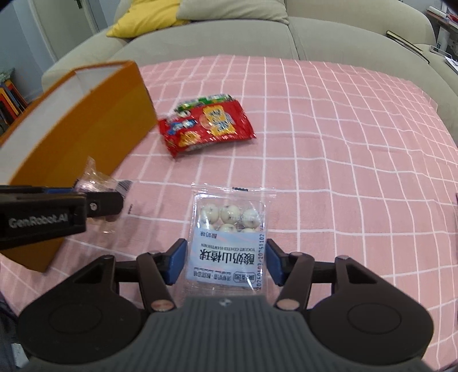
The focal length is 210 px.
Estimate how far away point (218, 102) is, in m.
0.292
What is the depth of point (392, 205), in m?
0.201
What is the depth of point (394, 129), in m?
0.265
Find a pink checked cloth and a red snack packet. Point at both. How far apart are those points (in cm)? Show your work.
Pink checked cloth: at (357, 154), depth ≈ 24.5 cm
Red snack packet: at (199, 127), depth ≈ 26.4 cm
Offset in the image plane ≈ 21.1 cm
Depth offset = 26.4 − 24.5 = 1.9 cm
Straight-line distance = √(offset in the image plane² + depth offset²) = √(21.1² + 1.9²) = 21.2 cm
